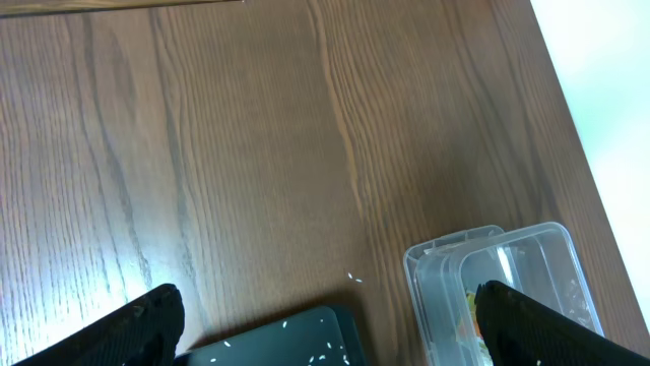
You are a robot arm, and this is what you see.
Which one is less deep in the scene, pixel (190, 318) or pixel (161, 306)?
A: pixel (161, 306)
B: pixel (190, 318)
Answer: A
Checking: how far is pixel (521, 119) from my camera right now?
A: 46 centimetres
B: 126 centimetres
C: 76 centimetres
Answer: A
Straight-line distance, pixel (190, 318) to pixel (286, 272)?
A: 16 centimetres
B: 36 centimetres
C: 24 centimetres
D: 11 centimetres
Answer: D
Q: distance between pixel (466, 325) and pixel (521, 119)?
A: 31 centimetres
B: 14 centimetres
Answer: A
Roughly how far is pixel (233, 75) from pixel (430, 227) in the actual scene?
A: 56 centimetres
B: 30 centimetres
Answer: B
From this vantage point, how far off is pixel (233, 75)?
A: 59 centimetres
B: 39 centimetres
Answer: B
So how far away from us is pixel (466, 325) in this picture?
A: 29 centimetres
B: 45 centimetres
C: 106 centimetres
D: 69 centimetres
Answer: A
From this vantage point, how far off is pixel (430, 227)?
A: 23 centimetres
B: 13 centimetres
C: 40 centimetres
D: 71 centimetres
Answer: C
